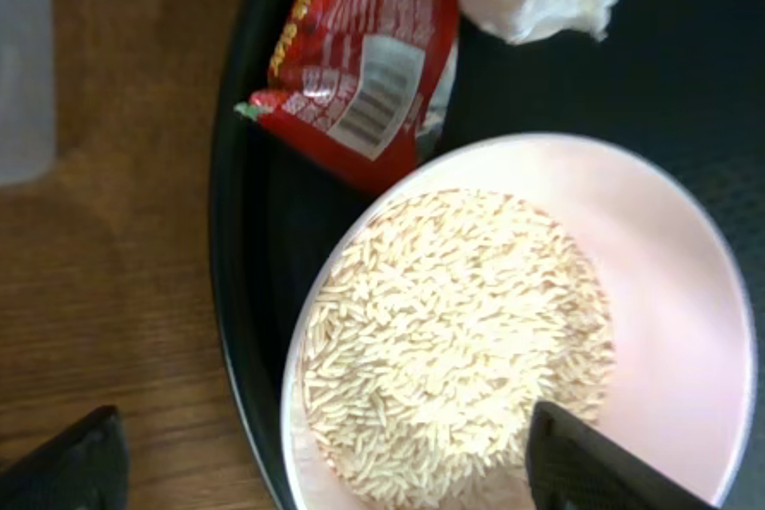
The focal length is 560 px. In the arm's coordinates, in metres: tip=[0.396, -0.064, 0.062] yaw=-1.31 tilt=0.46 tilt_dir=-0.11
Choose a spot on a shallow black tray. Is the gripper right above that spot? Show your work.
Shallow black tray: at (724, 85)
Spot straight below the gripper: (293, 362)
Offset right in the image ≈ 0.152 m
Offset up in the image ≈ 0.086 m
Image right, in the arm's axes = (cos(yaw), sin(yaw)) = (cos(-1.31), sin(-1.31)) = (0.258, -0.966)
Image up, in the arm's axes = (-sin(yaw), cos(yaw)) = (0.966, 0.258)
Move = offset right × image right + offset up × image up = 0.152 × (0.258, -0.966) + 0.086 × (0.966, 0.258) = (0.122, -0.125) m
Goal = tip + move = (0.396, -0.064) + (0.122, -0.125) = (0.518, -0.189) m
Length of the move = √(0.122² + (-0.125)²) = 0.175 m
Lined up (within 0.02 m)? 0.175 ≥ 0.02, so no
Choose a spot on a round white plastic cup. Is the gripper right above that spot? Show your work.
Round white plastic cup: at (681, 394)
Spot straight below the gripper: (293, 362)
Offset right in the image ≈ 0.106 m
Offset up in the image ≈ -0.010 m
Image right, in the arm's axes = (cos(yaw), sin(yaw)) = (cos(-1.31), sin(-1.31)) = (0.258, -0.966)
Image up, in the arm's axes = (-sin(yaw), cos(yaw)) = (0.966, 0.258)
Move = offset right × image right + offset up × image up = 0.106 × (0.258, -0.966) + (-0.010) × (0.966, 0.258) = (0.018, -0.105) m
Goal = tip + move = (0.396, -0.064) + (0.018, -0.105) = (0.414, -0.169) m
Length of the move = √(0.018² + (-0.105)²) = 0.107 m
Lined up (within 0.02 m)? 0.107 ≥ 0.02, so no
